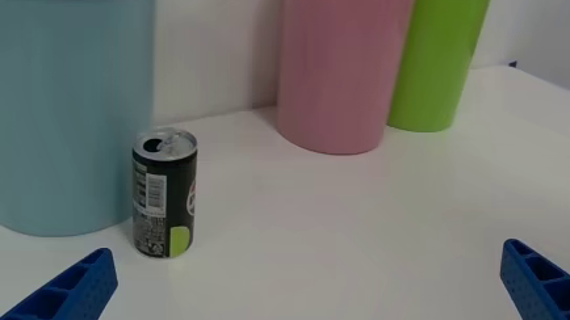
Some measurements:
I need the width of the can at (166, 193). Round it.
5 centimetres

Give me the depth of the can at (166, 193). Round it.
42 centimetres

How much distance separates the camera from the light blue bin at (65, 85)? Round it.
39 centimetres

